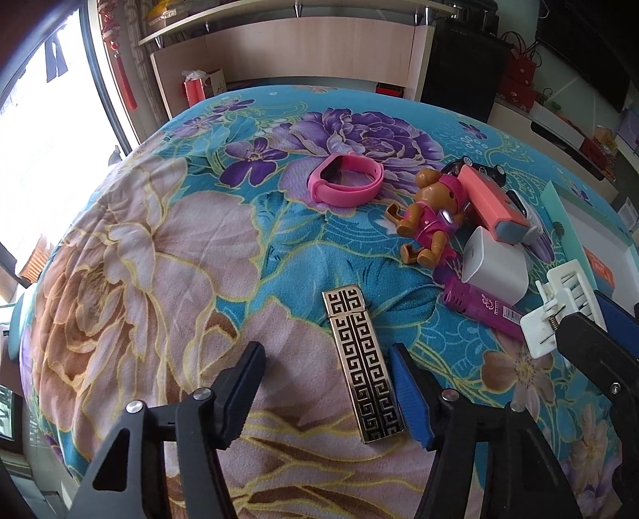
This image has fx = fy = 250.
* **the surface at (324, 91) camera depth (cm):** 31
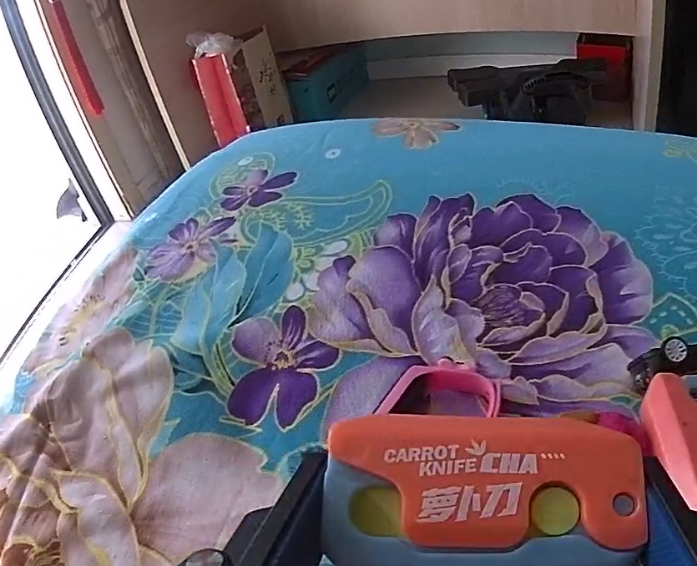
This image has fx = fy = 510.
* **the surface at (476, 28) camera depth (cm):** 128
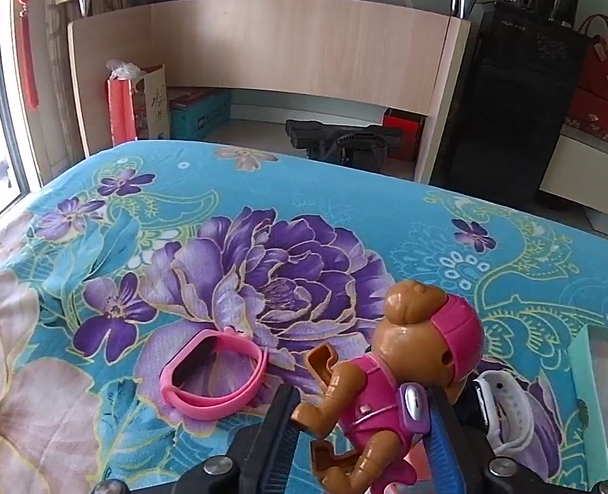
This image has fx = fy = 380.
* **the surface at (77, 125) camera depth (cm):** 120
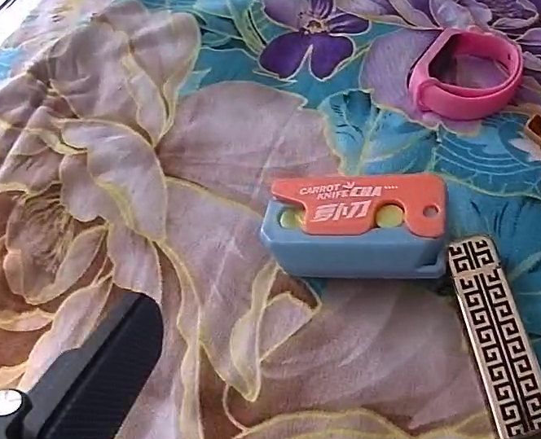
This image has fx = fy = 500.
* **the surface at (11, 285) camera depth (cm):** 21
